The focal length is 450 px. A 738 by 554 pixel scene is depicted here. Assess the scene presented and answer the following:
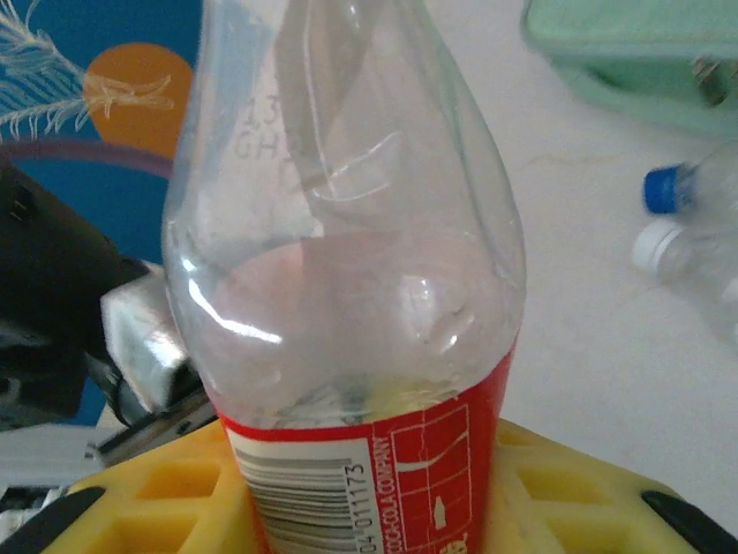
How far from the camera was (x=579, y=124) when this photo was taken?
377 mm

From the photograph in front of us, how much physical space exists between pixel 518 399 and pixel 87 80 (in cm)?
65.2

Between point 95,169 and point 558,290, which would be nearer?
point 558,290

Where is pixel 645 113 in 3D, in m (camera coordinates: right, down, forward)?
(0.196, -0.115, 0.316)

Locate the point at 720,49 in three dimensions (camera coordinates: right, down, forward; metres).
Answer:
(0.179, -0.116, 0.228)

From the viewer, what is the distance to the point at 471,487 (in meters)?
0.065

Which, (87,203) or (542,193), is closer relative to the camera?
(542,193)

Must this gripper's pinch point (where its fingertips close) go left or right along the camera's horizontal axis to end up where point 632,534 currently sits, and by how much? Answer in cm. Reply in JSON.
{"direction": "right", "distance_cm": 3.3}

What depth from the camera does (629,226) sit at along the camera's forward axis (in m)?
0.322

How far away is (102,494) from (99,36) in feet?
2.295

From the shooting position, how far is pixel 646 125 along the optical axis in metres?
0.335

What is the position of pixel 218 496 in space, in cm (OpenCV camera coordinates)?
(-2.0, 3.0, 6.2)

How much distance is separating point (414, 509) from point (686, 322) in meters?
0.292

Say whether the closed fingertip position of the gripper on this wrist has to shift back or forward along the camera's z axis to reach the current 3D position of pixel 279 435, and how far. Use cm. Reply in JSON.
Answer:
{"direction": "back", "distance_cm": 3.9}

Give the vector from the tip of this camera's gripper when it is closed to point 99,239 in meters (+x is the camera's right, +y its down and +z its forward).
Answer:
(-0.114, -0.049, 0.096)

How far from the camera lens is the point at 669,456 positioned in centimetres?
26.5

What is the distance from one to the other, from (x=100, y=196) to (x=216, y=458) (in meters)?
0.697

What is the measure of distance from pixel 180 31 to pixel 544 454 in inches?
28.63

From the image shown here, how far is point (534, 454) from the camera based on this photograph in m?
0.074

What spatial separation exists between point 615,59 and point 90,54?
2.038 feet

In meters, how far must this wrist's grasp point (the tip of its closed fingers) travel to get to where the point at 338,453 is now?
0.042

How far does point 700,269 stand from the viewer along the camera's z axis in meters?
0.281

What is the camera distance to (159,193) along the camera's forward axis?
689 mm

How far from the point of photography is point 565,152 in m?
0.379

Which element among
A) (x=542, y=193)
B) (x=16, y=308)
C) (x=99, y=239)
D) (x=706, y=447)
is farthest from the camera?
(x=542, y=193)

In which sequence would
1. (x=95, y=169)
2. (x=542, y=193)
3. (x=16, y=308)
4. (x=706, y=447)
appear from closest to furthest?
(x=16, y=308), (x=706, y=447), (x=542, y=193), (x=95, y=169)
